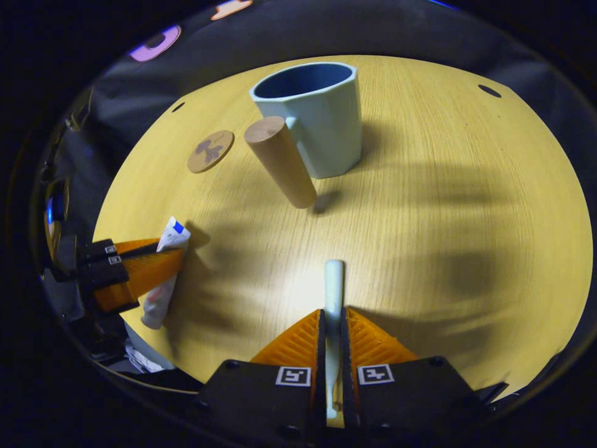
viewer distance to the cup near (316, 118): 3.8 in
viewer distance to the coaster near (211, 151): 8.6 in
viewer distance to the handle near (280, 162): 3.4 in
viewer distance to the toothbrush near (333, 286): 4.8 in
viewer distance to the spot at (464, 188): 4.7 in
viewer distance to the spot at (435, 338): 3.6 in
